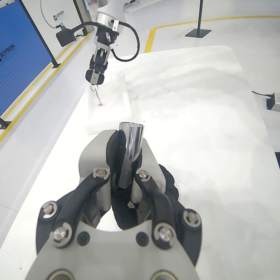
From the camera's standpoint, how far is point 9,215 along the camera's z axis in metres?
0.883

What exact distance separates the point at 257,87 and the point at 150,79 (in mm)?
1325

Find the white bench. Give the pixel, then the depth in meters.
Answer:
(198, 131), 0.397 meters

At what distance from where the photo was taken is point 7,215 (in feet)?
2.887

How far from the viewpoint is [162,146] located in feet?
1.255

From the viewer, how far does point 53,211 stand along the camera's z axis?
6.6cm

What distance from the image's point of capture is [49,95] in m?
1.821

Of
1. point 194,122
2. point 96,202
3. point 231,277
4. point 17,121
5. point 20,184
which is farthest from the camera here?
point 17,121

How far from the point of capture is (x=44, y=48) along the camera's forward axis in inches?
82.87

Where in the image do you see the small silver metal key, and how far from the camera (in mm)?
[98,97], 473 mm

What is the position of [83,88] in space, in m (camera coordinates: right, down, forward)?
(-0.767, -0.713, 1.787)

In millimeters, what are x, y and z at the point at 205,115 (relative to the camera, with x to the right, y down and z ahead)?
(184, -71, 427)

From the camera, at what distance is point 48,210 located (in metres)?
0.065

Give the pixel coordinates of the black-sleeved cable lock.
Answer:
[130,132]

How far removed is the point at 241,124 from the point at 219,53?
381 mm

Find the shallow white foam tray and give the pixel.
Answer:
(110, 113)

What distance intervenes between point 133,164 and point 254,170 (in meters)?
0.330

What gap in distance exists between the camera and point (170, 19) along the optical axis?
108.72 inches

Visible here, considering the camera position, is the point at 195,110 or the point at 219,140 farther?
the point at 195,110

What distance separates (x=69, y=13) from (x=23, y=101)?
2242 millimetres
